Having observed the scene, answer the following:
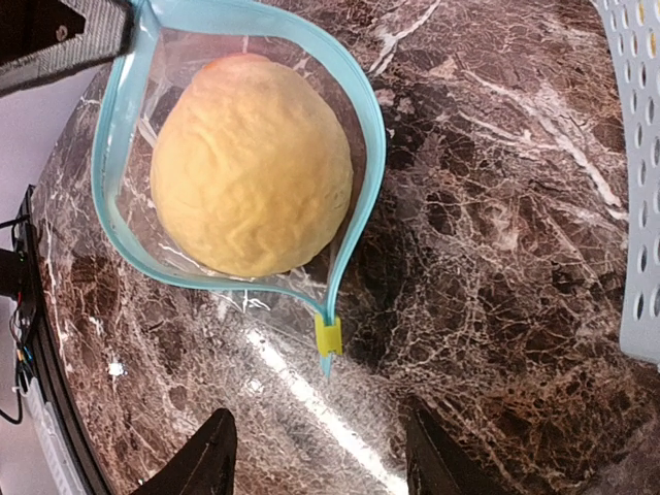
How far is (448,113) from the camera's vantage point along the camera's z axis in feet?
0.483

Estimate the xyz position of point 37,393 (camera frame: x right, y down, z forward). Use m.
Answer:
(-0.325, 0.167, 0.292)

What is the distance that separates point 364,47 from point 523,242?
13.7 cm

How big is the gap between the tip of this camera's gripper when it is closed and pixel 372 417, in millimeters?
48

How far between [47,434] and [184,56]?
1.307 feet

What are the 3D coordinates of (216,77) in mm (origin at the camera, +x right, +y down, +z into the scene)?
(-33, -54, 101)

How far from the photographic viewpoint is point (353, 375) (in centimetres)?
14.1

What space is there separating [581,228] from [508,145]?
1.80 inches

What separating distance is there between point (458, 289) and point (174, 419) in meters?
0.174

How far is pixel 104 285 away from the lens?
0.250 m

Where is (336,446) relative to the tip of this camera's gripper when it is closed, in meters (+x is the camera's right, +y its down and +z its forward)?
(0.007, 0.033, 0.042)

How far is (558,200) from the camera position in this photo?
0.382 feet

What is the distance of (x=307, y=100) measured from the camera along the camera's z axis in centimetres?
10.8

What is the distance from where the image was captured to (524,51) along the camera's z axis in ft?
0.439

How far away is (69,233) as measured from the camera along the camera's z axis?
1.031 feet

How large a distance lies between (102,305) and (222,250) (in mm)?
206

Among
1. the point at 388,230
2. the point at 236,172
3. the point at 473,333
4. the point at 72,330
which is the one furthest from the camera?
the point at 72,330

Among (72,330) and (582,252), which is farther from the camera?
(72,330)

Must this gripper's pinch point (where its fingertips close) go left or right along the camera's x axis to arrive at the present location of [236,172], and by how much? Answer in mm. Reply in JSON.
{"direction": "left", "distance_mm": 24}

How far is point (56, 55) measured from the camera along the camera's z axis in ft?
0.255

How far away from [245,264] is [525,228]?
0.105 metres

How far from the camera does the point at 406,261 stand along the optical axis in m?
0.142

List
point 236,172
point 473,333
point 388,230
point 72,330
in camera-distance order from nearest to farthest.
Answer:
point 236,172 → point 473,333 → point 388,230 → point 72,330

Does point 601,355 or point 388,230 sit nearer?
point 601,355

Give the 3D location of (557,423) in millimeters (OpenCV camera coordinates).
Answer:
(87, 64, 98)

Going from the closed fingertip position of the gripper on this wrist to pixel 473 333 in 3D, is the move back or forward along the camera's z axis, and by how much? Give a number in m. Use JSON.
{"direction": "forward", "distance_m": 0.029}

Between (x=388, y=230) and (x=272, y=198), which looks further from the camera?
(x=388, y=230)
